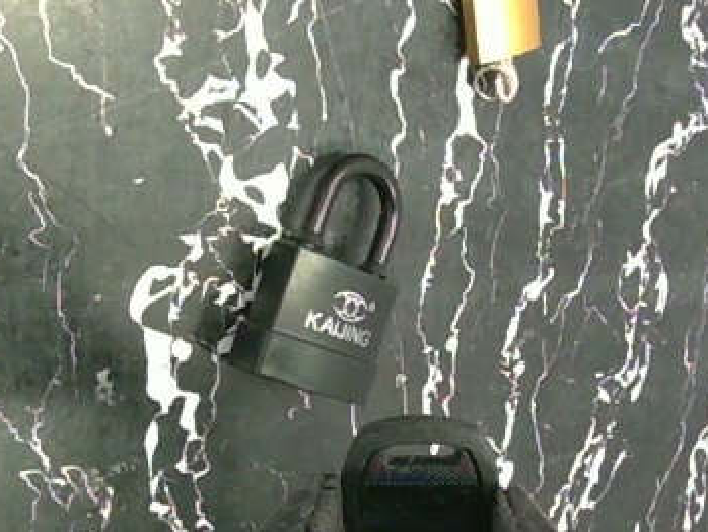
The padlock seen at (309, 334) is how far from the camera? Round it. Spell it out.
Thirty-one centimetres.
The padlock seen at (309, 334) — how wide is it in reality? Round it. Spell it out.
Five centimetres.
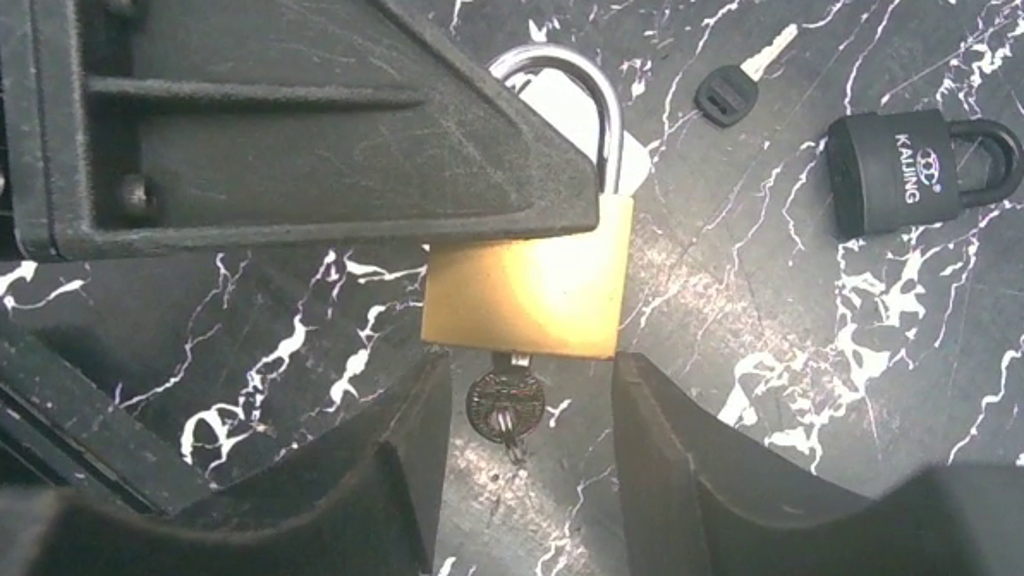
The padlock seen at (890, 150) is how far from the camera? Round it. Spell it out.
Thirty-four centimetres.
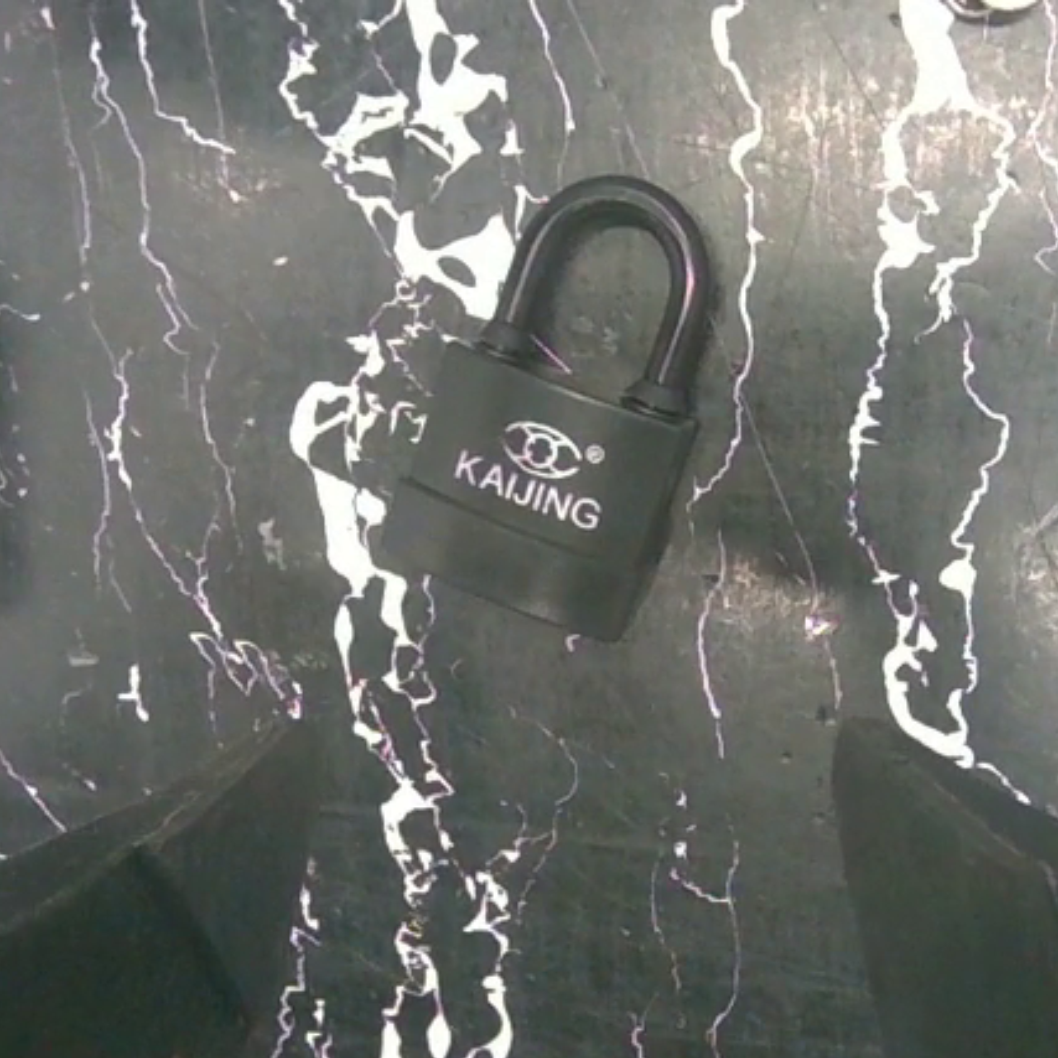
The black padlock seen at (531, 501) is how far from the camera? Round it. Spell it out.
Twenty-two centimetres.
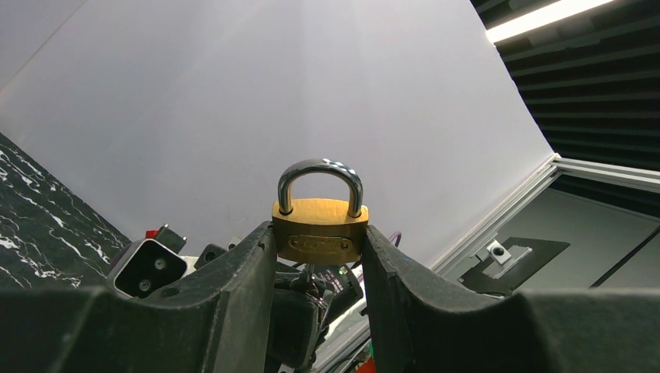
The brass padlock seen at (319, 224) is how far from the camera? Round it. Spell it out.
Thirteen centimetres.
